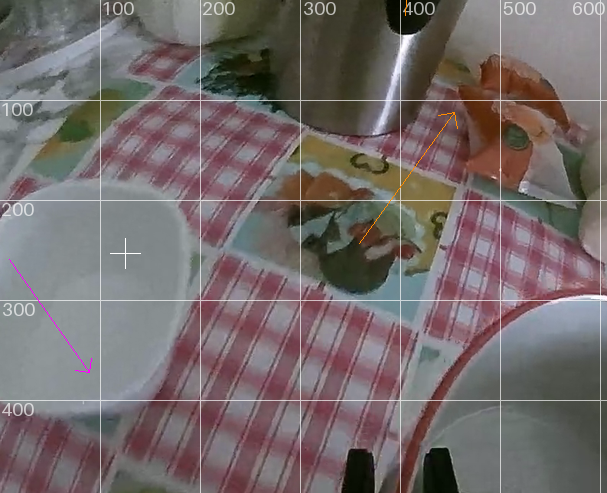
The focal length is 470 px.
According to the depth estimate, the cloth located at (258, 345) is 9.6 inches from the camera.
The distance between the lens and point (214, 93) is 14.1 inches.
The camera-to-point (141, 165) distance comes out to 12.0 inches.
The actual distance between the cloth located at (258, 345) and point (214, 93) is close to 8.4 inches.
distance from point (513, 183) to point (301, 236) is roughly 6.2 inches
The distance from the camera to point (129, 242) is 9.1 inches.
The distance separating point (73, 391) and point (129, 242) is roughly 3.2 inches.
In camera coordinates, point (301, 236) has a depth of 11.1 inches.
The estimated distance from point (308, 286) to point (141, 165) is 5.7 inches.
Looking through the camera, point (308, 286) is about 10.4 inches away.
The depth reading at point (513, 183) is 12.3 inches.
